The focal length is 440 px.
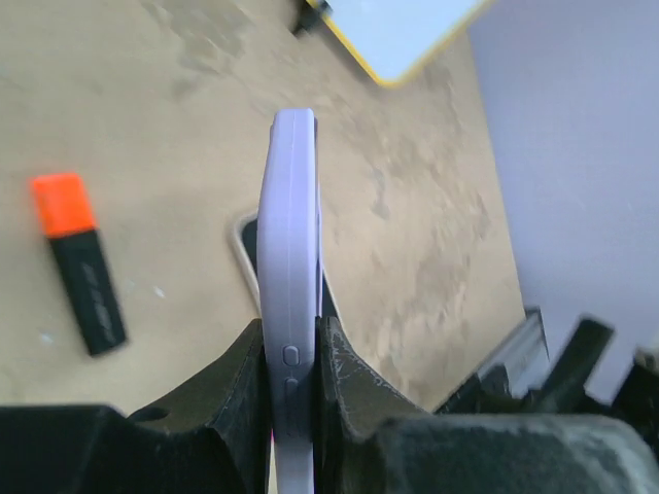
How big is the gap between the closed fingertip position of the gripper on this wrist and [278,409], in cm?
4.5

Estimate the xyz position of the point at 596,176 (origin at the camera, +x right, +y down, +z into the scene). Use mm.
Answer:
(410, -108, 683)

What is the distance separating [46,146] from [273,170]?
0.22m

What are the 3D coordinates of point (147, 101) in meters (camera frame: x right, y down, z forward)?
(-0.126, -0.100, 0.302)

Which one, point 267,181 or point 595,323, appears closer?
point 267,181

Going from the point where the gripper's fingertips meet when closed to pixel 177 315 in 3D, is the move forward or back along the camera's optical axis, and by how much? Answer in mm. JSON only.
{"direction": "forward", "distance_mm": 152}

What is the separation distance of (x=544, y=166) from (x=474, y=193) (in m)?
0.15

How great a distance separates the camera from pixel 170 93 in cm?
31.5

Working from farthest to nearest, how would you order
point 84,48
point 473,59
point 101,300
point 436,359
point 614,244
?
point 473,59 → point 614,244 → point 436,359 → point 84,48 → point 101,300

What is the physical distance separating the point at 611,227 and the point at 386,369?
0.46 metres

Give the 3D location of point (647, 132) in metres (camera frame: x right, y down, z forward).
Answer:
(0.450, -0.163, 0.631)

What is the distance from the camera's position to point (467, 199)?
656mm

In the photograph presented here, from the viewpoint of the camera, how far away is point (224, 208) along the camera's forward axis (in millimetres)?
339

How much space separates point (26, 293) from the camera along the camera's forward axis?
0.23m

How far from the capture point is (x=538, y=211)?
2.465 ft

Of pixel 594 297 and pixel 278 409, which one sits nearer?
pixel 278 409

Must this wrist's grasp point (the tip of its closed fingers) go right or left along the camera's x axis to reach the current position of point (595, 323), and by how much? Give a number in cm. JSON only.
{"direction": "right", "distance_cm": 19.2}

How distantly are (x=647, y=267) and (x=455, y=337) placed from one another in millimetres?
336

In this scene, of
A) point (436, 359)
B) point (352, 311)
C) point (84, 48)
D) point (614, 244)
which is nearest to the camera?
point (84, 48)

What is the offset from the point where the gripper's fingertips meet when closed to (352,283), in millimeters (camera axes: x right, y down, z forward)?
(33, 10, 291)

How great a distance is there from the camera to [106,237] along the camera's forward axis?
0.888ft

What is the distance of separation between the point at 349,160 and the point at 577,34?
45.7cm

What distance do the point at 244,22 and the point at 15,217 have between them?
0.24 meters

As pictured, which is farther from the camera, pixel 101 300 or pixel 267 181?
pixel 101 300

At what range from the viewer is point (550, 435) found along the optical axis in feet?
0.11

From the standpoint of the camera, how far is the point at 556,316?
77.1 cm

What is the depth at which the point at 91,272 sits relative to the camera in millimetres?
248
